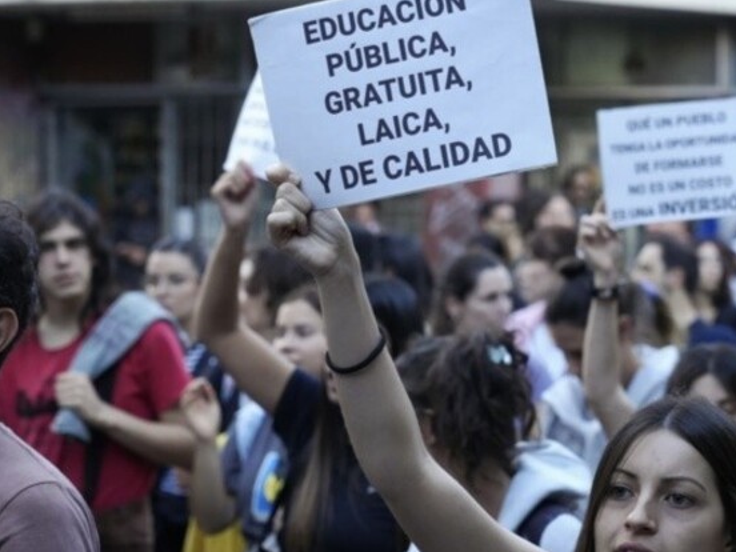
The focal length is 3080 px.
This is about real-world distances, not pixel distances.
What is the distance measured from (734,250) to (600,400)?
10.9m

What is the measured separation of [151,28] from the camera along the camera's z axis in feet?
97.0

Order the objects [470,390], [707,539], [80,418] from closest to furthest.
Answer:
[707,539]
[470,390]
[80,418]

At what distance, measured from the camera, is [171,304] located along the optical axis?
13121mm

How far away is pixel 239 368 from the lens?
8.69 metres

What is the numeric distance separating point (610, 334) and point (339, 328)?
12.3 feet

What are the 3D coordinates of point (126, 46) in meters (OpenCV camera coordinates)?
(-2.33, -2.21, 29.70)

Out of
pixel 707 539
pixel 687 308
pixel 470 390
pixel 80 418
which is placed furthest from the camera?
pixel 687 308

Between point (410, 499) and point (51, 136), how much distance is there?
25.0 meters

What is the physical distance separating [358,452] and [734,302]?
12309 mm

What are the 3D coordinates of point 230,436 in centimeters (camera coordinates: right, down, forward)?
(-46, 54, 1034)

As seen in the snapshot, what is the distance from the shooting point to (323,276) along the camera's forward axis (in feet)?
17.1

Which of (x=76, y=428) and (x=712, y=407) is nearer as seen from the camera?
(x=712, y=407)

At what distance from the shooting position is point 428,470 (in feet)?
17.4

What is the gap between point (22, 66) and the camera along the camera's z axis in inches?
1174

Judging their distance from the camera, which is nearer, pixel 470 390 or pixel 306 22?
pixel 306 22

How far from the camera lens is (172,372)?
1014 centimetres

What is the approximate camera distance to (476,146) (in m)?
5.59

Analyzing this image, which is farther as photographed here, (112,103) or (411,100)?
(112,103)

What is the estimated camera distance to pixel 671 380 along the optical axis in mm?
9089

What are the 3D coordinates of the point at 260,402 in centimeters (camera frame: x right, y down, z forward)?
(-30, 36, 872)

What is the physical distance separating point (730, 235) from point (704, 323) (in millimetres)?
11868

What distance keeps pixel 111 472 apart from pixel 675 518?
5.11 m
